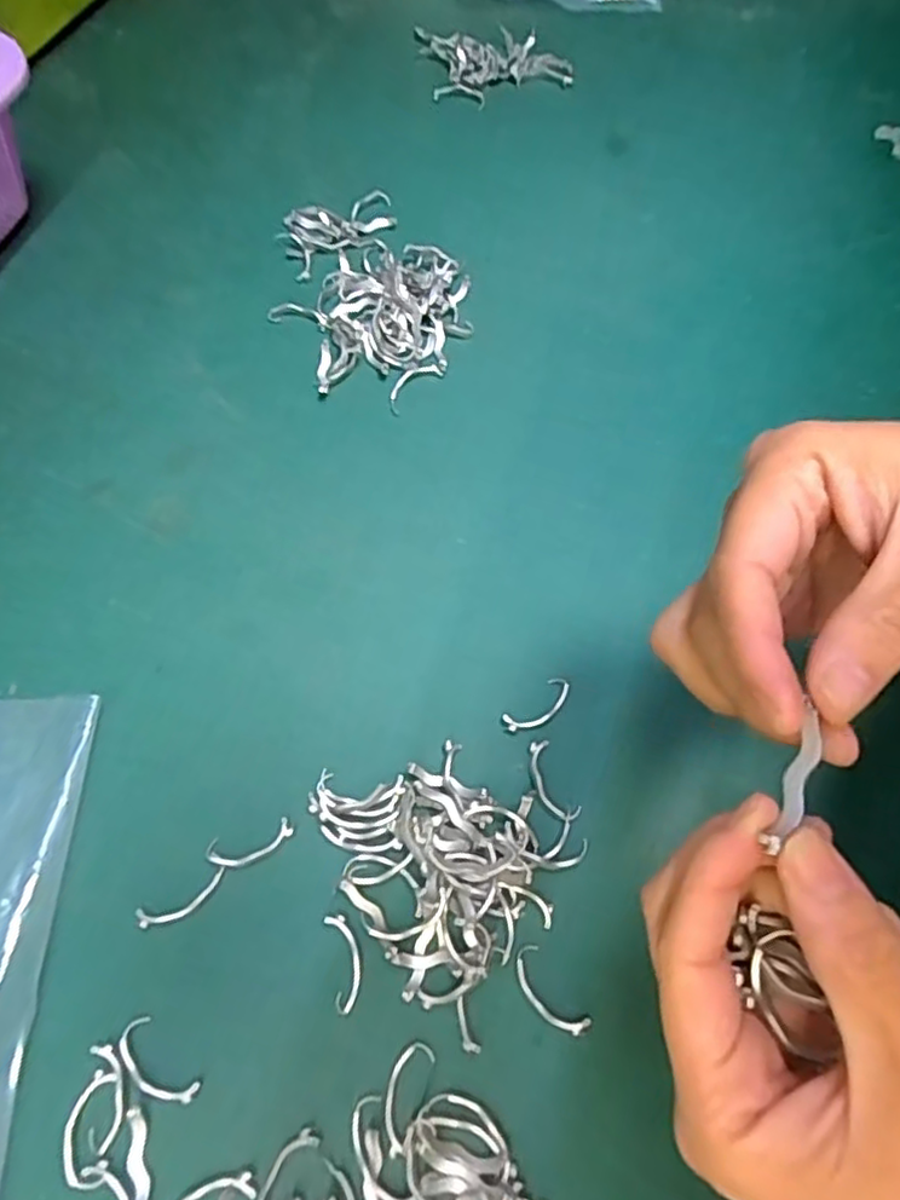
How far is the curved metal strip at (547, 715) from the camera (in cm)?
31.4
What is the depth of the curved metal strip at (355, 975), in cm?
27.0
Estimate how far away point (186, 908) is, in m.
0.275
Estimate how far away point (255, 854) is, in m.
0.284
